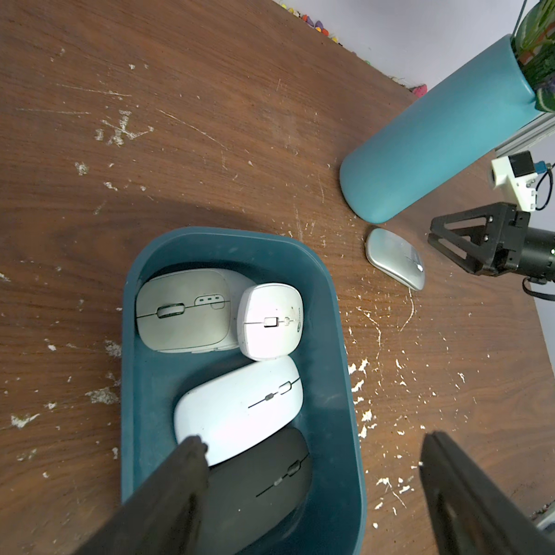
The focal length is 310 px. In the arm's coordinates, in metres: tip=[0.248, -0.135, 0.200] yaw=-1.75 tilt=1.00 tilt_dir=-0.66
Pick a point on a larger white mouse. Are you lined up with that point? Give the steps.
Larger white mouse: pixel (187, 303)
Where the gripper would land if lowered vertically: (167, 423)
Error right in the image ≈ -0.006 m (measured parallel to the ground, though from here the point appears right of the landing spot)
Error up in the image ≈ 0.078 m
Image right, in the arm's axes = (cos(yaw), sin(yaw)) = (cos(-1.75), sin(-1.75)) = (-0.178, -0.984)
Image up, in the arm's axes = (-sin(yaw), cos(yaw)) = (0.984, -0.178)
Move = error right × image right + error up × image up = -0.006 × (-0.178, -0.984) + 0.078 × (0.984, -0.178) = (0.078, -0.008) m
New position = tip + move = (0.248, -0.135) + (0.078, -0.008) = (0.326, -0.143) m
Length of the move = √(0.078² + (-0.008)²) = 0.078 m
Lined up (within 0.02 m)? 0.078 ≥ 0.02, so no
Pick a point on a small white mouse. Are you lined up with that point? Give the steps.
Small white mouse: pixel (236, 409)
Where the gripper would land if lowered vertically: (167, 423)
Error right in the image ≈ 0.042 m
Error up in the image ≈ 0.010 m
Image right, in the arm's axes = (cos(yaw), sin(yaw)) = (cos(-1.75), sin(-1.75)) = (-0.178, -0.984)
Image up, in the arm's axes = (-sin(yaw), cos(yaw)) = (0.984, -0.178)
Move = error right × image right + error up × image up = 0.042 × (-0.178, -0.984) + 0.010 × (0.984, -0.178) = (0.002, -0.043) m
New position = tip + move = (0.248, -0.135) + (0.002, -0.043) = (0.250, -0.178) m
Length of the move = √(0.002² + (-0.043)²) = 0.043 m
Lined up (within 0.02 m)? 0.043 ≥ 0.02, so no
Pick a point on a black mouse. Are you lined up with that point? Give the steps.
Black mouse: pixel (257, 486)
Where the gripper would land if lowered vertically: (167, 423)
Error right in the image ≈ 0.065 m
Error up in the image ≈ -0.041 m
Image right, in the arm's axes = (cos(yaw), sin(yaw)) = (cos(-1.75), sin(-1.75)) = (-0.178, -0.984)
Image up, in the arm's axes = (-sin(yaw), cos(yaw)) = (0.984, -0.178)
Move = error right × image right + error up × image up = 0.065 × (-0.178, -0.984) + (-0.041) × (0.984, -0.178) = (-0.052, -0.057) m
New position = tip + move = (0.248, -0.135) + (-0.052, -0.057) = (0.196, -0.192) m
Length of the move = √((-0.052)² + (-0.057)²) = 0.077 m
Lined up (within 0.02 m)? 0.077 ≥ 0.02, so no
